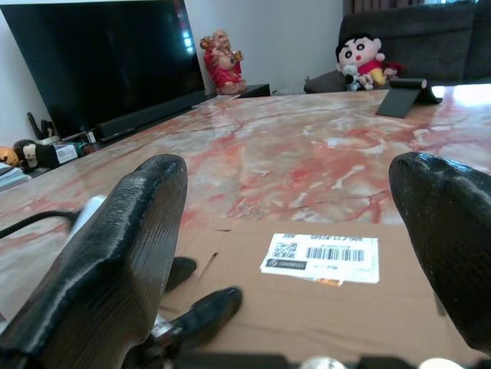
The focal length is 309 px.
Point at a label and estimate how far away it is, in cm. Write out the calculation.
Position in the image: (322, 254)
Opposite edges: (265, 256), (379, 260)
Size in the image = sqrt((379 - 265)^2 + (260 - 256)^2) = 114 px
Actual size ≈ 10.0 cm
Distance from the camera = focal length * actual size / size in the image = 309 * 10.0 / 114 = 27.1 cm
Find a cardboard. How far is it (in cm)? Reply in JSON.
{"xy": [322, 314], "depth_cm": 22.2}
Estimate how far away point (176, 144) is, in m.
0.694
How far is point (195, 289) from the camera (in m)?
0.269
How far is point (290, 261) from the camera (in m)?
0.279
